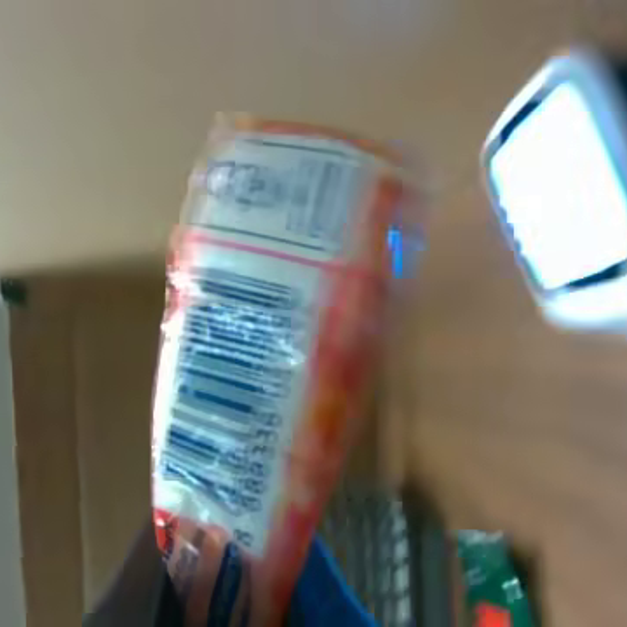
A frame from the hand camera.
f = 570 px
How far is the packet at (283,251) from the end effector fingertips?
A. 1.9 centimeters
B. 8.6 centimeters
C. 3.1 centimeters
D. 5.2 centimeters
D
